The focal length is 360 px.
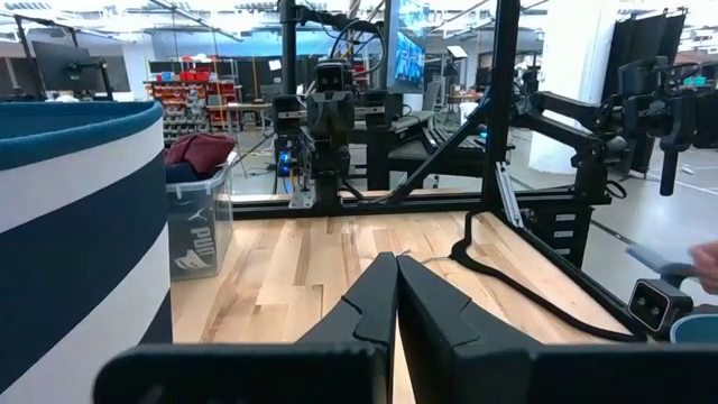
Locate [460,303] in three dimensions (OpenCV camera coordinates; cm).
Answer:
(2.0, 2.0, 7.3)

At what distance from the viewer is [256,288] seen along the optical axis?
62.6 cm

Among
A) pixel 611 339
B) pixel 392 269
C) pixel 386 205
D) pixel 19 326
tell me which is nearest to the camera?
pixel 392 269

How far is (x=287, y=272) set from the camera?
0.68 m

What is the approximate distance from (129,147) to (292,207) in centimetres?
71.3

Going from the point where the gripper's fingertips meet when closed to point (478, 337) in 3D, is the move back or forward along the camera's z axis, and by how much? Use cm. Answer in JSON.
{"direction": "back", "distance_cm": 5.0}

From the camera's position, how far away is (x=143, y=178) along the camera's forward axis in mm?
260

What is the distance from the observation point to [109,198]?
21.4cm

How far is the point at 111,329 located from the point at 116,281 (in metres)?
0.03

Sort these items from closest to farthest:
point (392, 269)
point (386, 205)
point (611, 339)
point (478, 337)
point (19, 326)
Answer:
point (478, 337) < point (392, 269) < point (19, 326) < point (611, 339) < point (386, 205)

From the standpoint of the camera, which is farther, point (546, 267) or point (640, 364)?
point (546, 267)

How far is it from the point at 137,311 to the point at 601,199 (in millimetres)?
1120

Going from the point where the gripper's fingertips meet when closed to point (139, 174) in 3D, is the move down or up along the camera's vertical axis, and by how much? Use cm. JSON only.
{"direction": "up", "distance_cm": 4.1}

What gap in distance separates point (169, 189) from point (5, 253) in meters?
0.44

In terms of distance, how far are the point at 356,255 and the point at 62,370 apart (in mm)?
565

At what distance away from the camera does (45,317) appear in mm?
176

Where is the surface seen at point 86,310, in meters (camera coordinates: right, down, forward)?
(-0.161, 0.061, 0.210)

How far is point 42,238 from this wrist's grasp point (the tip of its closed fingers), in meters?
0.17

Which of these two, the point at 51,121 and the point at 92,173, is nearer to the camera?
the point at 92,173

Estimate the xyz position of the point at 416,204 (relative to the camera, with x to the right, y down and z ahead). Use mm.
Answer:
(149, -4, 991)

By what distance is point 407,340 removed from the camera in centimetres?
8.9

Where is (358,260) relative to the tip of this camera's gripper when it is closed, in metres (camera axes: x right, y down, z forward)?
(-0.017, 0.089, 0.608)

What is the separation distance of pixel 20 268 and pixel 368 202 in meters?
0.83

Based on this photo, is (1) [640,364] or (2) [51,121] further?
(2) [51,121]

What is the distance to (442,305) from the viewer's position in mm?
72

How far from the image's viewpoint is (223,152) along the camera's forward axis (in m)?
0.65

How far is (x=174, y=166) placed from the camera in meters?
0.58
